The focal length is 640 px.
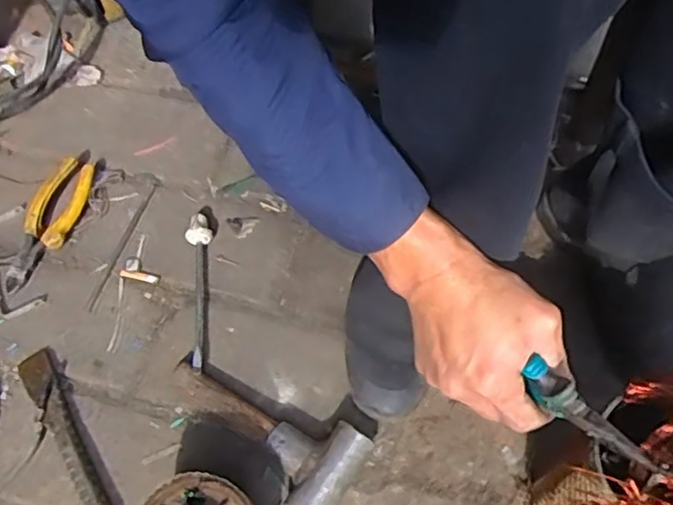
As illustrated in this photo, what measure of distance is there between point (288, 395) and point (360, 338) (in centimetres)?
8.8

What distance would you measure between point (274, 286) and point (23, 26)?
54.3 centimetres

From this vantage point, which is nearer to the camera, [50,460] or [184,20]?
[184,20]

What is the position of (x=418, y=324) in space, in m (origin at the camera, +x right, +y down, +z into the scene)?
(0.056, 0.052, 0.447)

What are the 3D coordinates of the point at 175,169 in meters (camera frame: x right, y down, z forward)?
(-0.188, -0.093, 0.749)

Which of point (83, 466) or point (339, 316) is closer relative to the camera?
point (83, 466)

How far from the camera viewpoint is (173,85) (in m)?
0.816

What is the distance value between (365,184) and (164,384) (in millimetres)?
324

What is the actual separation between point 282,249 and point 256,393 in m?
0.162

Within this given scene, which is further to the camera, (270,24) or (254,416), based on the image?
(254,416)

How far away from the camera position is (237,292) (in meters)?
0.663

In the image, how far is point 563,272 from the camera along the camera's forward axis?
65.0 centimetres

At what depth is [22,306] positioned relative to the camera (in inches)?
26.09

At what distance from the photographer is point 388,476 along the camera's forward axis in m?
0.568

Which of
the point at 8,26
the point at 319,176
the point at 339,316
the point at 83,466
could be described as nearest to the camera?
the point at 319,176

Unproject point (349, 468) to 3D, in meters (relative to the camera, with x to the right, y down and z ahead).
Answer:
(0.011, 0.188, 0.539)

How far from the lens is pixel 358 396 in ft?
1.896

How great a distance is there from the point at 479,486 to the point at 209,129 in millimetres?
495

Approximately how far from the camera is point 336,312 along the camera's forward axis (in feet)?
2.136

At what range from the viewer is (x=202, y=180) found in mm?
738

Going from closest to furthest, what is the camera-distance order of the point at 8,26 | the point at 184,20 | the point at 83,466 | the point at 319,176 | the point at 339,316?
the point at 184,20 → the point at 319,176 → the point at 83,466 → the point at 339,316 → the point at 8,26

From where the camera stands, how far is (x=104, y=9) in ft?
2.812

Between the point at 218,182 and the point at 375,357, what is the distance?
11.36 inches
